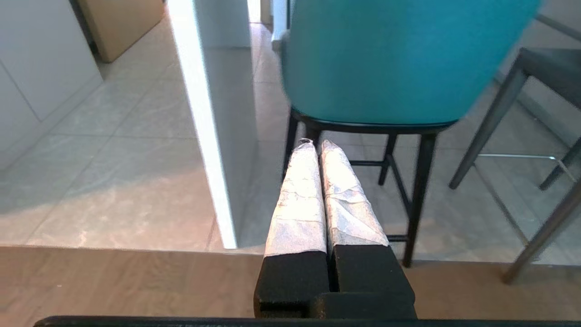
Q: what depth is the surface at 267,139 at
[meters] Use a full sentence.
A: The distance from the camera to the surface at 267,139 is 1.458 m.
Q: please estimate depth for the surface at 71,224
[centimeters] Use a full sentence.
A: Along the camera's viewing axis, the surface at 71,224 is 104.5 cm out.
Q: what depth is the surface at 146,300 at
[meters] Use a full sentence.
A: From the lens, the surface at 146,300 is about 0.861 m away.
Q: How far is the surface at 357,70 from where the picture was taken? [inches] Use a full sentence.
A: The surface at 357,70 appears at a camera distance of 19.1 in.
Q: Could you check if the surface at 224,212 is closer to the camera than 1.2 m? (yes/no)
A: yes
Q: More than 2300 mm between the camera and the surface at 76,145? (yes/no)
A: no
